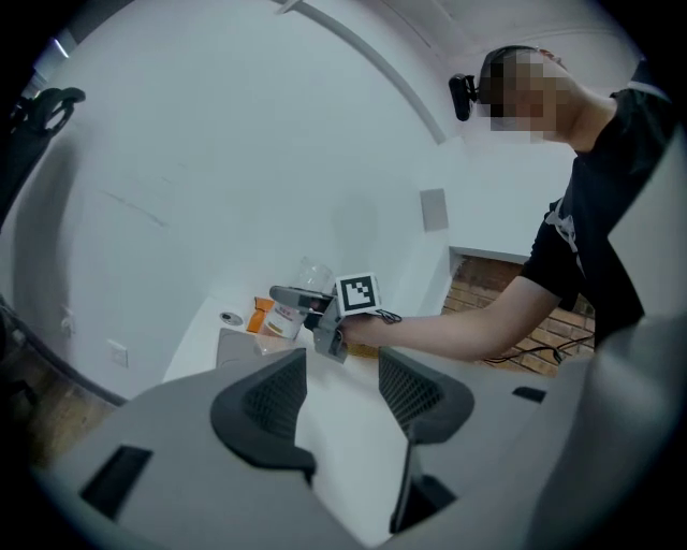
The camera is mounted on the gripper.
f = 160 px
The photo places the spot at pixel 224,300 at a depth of 0.44 metres.
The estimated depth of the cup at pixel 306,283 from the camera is 0.30 metres.
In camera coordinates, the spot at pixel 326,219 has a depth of 0.56 metres.
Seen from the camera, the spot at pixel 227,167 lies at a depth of 0.37 metres.
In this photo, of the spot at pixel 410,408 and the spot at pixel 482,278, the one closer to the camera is the spot at pixel 410,408.
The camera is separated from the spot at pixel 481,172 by 0.70 metres.
